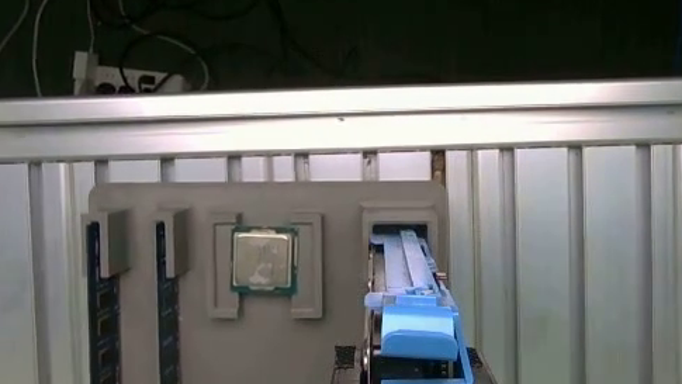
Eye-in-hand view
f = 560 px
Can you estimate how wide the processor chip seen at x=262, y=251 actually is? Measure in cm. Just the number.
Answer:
3.5
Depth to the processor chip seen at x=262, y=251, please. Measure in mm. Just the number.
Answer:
309
